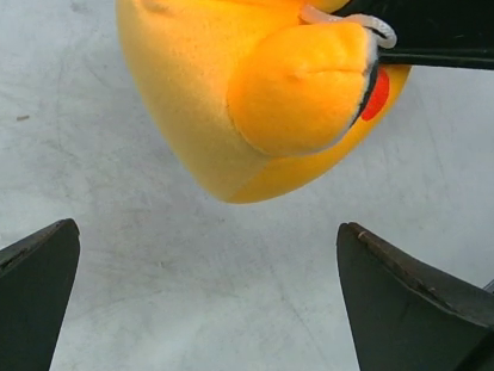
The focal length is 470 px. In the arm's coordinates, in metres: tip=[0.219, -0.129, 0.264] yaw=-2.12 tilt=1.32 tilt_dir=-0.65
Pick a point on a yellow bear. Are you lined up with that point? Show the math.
Yellow bear: at (260, 87)
Going straight down, the gripper lands at: (101, 317)
Error right in the image ≈ -0.006 m (measured in the arm's xy plane; from this camera angle, the point appears right of the landing spot)
Error up in the image ≈ 0.022 m
Image right, in the arm's axes = (cos(yaw), sin(yaw)) = (cos(-2.12), sin(-2.12)) = (-0.522, -0.853)
Image up, in the arm's axes = (-sin(yaw), cos(yaw)) = (0.853, -0.522)
Move = error right * image right + error up * image up = -0.006 * (-0.522, -0.853) + 0.022 * (0.853, -0.522) = (0.022, -0.006) m
New position = tip + move = (0.219, -0.129) + (0.022, -0.006) = (0.241, -0.135) m
Length of the move = sqrt(0.022^2 + (-0.006)^2) = 0.023 m
Lined up (within 0.02 m)? 0.023 >= 0.02, so no
